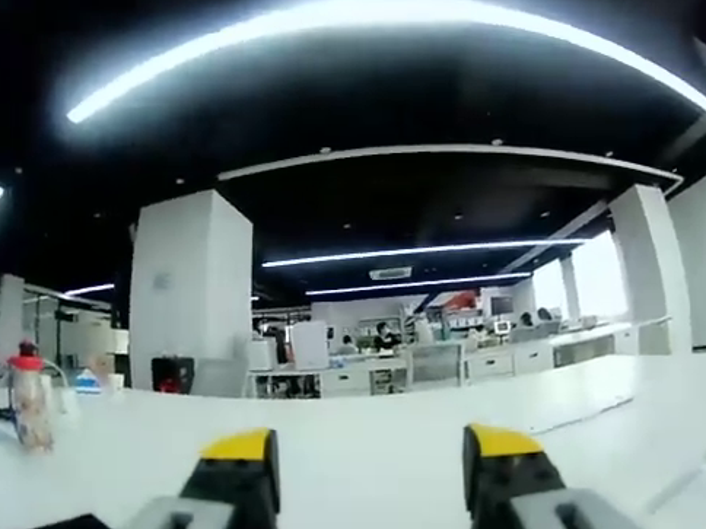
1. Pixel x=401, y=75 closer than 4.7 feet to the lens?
no
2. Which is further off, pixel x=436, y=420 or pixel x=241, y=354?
pixel x=241, y=354
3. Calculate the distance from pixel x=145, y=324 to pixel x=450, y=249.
14.2 feet
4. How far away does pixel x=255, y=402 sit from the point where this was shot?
3.1 feet
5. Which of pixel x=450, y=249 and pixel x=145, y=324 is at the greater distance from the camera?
pixel x=450, y=249
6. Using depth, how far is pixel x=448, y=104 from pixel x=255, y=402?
7.9 feet
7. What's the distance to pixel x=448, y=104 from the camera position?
7.0 feet
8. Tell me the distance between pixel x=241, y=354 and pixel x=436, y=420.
9.1 feet
